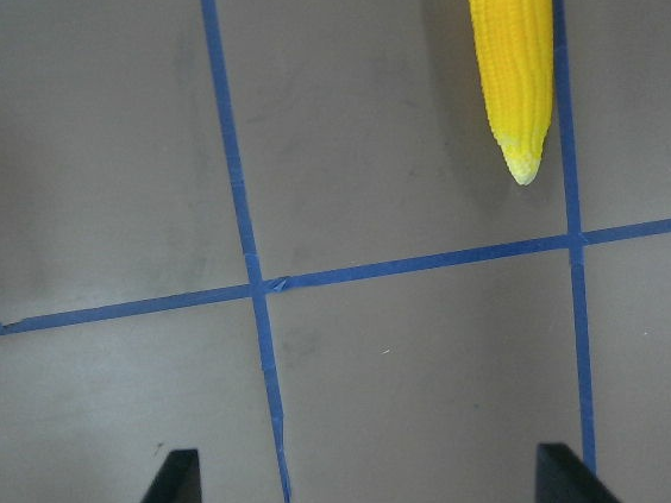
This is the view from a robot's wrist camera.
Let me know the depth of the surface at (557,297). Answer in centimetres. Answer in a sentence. The surface at (557,297) sits about 41.9 centimeters away.
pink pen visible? No
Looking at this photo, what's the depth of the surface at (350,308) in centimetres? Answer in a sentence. It's 41.2 centimeters away.
